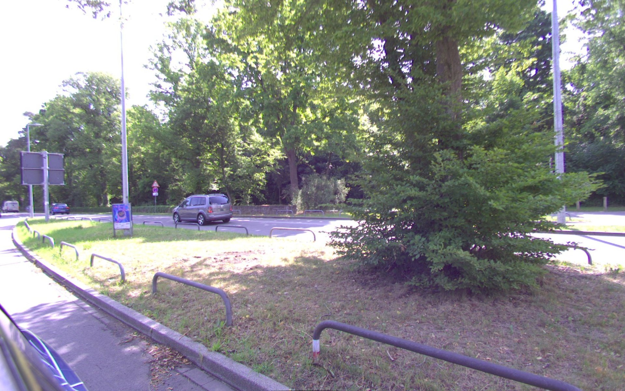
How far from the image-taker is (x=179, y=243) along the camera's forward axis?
9.44 meters

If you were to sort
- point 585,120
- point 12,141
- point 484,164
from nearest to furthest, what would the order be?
1. point 484,164
2. point 585,120
3. point 12,141

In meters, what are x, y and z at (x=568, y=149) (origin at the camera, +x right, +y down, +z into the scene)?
(3.22, -0.54, 4.02)

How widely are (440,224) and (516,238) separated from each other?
2.85 ft

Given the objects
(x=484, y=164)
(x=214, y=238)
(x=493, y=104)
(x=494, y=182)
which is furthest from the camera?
(x=214, y=238)

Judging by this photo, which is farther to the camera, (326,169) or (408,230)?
(326,169)

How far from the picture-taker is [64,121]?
54.4 m

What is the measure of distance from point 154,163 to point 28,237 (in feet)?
92.5

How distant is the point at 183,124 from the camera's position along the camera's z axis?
29332 mm

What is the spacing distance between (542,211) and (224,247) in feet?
22.1

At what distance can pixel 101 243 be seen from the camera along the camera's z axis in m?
9.97

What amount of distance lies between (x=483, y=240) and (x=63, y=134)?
59.2 m

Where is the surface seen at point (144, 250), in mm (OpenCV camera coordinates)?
(-4286, 1435, 8519)

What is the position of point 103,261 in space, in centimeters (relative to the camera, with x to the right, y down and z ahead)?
(-460, 146, 731)

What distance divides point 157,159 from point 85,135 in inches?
731

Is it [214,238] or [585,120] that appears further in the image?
[585,120]

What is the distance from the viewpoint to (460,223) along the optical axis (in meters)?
3.97

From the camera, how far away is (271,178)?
4784 centimetres

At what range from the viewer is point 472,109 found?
13.7 ft

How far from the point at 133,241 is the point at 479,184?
985 cm

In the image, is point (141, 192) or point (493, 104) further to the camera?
point (141, 192)

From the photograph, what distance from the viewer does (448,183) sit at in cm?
385

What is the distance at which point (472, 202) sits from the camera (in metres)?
4.01
